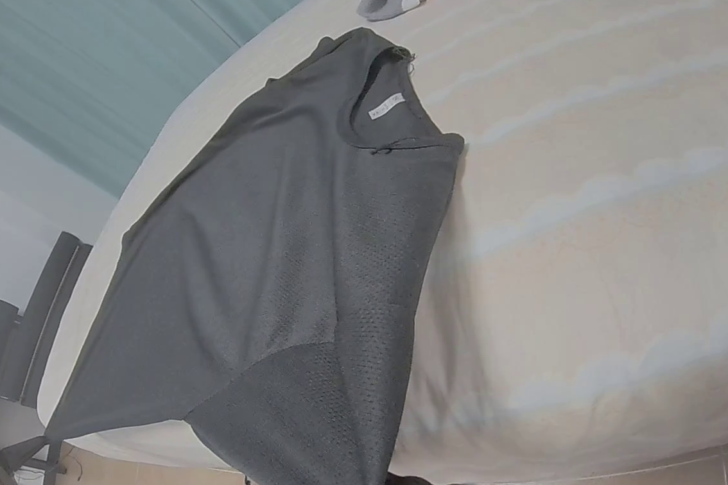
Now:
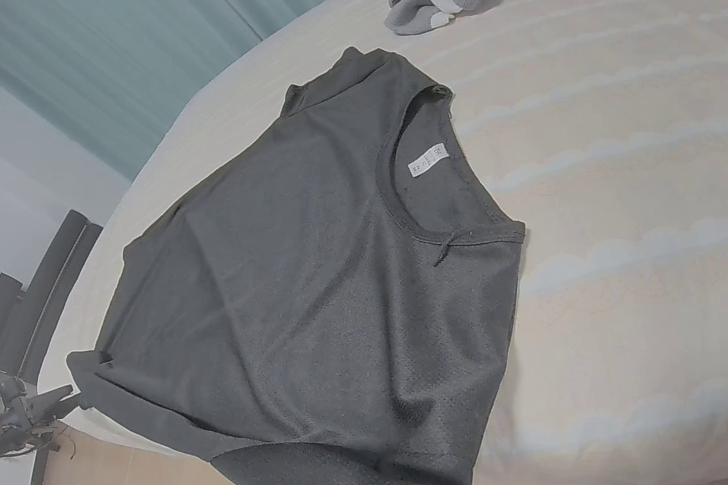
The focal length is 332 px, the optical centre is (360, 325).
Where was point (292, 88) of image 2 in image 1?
[270, 82]
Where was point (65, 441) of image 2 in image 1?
[71, 463]
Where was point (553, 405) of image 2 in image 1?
[559, 352]
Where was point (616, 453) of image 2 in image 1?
[635, 400]
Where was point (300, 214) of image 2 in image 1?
[280, 194]
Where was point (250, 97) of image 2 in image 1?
[230, 98]
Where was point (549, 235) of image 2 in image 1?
[536, 177]
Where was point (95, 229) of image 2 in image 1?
[87, 248]
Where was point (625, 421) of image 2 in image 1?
[641, 362]
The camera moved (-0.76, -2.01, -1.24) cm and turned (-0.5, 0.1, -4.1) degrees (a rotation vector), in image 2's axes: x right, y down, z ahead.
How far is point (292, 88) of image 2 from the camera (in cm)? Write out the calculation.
Match in image 1: (270, 82)
Lens distortion: too large to triangulate
Depth ≈ 41.7 cm
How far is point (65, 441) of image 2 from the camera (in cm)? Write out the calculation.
Match in image 1: (71, 463)
Lens distortion: too large to triangulate
Depth ≈ 166.4 cm
